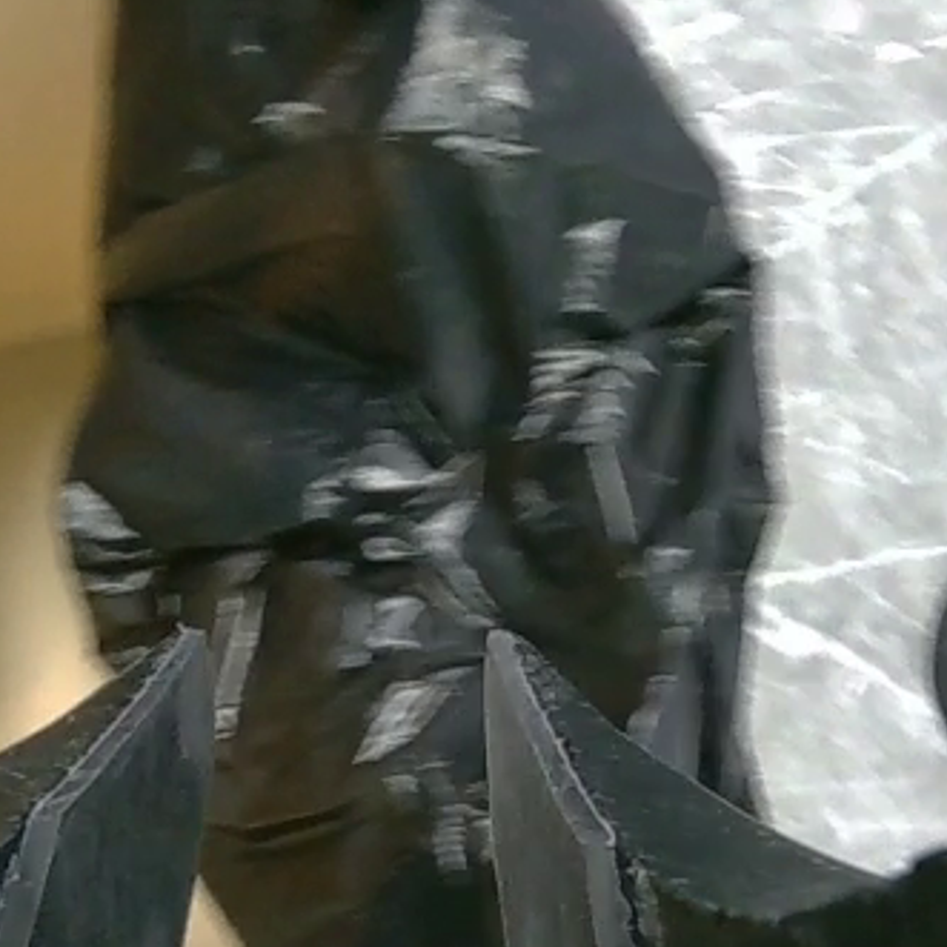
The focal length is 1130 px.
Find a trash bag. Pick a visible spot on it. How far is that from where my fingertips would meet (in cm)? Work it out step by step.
Where the fingertips would meet: pixel (344, 660), depth: about 14.9 cm
Trash bag: pixel (424, 404), depth: about 18.6 cm
Ahead = object depth - fingertip depth = 18.6 - 14.9 = 3.7 cm
Right of the fingertips: about 1.2 cm
Down from the fingertips: about -3.7 cm
Distance = sqrt(ahead^2 + right^2 + down^2) = sqrt(3.7^2 + 1.2^2 + (-3.7)^2) = 5.4 cm
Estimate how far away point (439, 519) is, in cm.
18.2
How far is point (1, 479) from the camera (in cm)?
41.6
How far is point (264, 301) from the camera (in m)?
0.201
